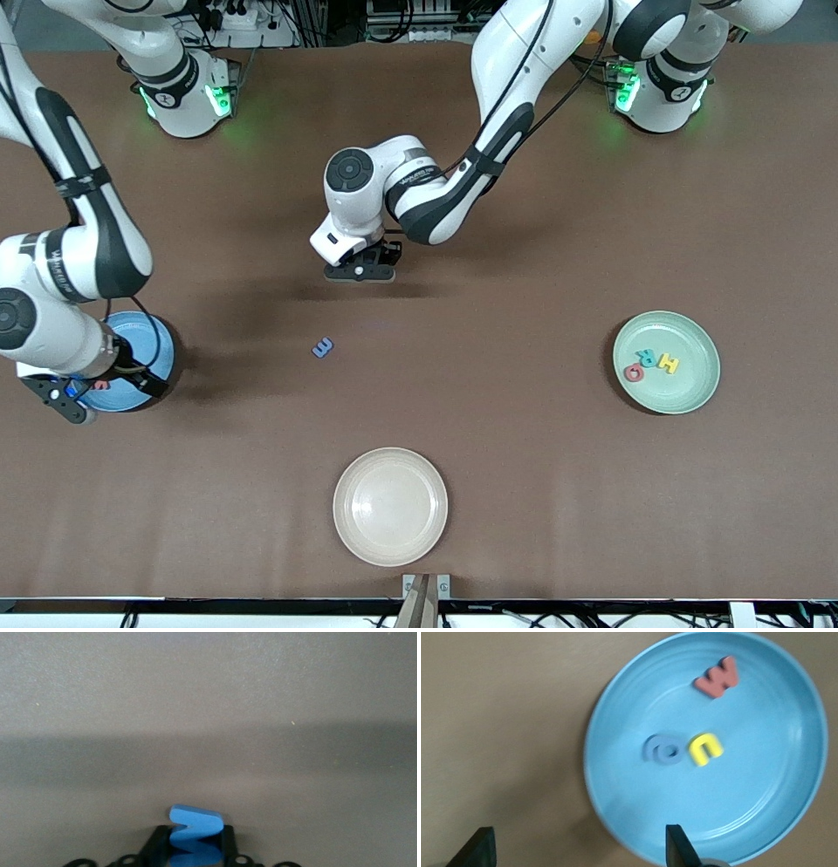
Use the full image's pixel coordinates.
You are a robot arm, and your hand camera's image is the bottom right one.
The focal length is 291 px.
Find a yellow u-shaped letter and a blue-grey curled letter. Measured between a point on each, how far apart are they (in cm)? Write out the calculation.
Yellow u-shaped letter: pixel (698, 749), depth ≈ 24.4 cm
Blue-grey curled letter: pixel (663, 749), depth ≈ 24.5 cm
Difference in the image plane ≈ 2.9 cm
Depth difference = 24.5 − 24.4 = 0.1 cm
Straight-line distance = √(difference in the image plane² + depth difference²) = √(2.9² + 0.1²) = 2.9 cm
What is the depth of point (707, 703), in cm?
24.6
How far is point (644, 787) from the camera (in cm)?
25.0
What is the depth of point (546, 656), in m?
0.24
